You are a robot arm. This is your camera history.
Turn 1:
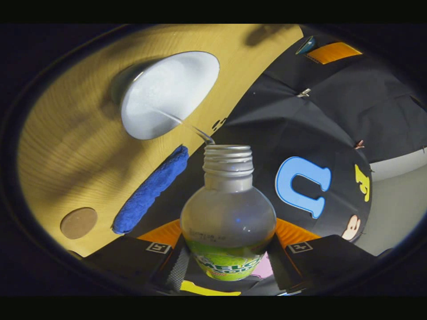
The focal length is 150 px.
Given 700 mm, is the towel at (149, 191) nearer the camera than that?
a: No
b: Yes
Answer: b
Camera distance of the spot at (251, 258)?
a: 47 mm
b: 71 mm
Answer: b
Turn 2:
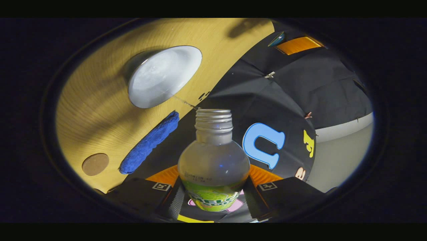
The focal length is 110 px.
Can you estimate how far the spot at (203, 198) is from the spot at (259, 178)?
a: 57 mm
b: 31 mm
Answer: a
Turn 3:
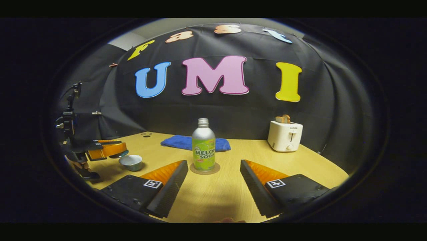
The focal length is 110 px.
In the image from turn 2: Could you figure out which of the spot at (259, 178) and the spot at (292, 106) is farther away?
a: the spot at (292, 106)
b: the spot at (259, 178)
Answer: a
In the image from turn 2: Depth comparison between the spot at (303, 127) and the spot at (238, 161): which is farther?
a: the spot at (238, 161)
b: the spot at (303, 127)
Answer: b
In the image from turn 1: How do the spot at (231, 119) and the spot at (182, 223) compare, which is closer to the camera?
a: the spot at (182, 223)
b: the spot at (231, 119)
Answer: a
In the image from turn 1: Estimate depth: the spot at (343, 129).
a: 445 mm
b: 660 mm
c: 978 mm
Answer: a
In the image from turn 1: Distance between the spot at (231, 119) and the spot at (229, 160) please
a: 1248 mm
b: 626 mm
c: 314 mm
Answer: b
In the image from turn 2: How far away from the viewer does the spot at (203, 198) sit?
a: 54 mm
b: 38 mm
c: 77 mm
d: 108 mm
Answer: c
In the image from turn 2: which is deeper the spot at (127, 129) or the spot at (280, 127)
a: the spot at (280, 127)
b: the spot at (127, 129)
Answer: a
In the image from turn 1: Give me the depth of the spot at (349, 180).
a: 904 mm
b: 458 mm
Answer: b
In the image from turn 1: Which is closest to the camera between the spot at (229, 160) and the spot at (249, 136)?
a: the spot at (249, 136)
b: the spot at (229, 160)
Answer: b
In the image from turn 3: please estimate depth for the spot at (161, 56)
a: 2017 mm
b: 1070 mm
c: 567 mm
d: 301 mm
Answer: c
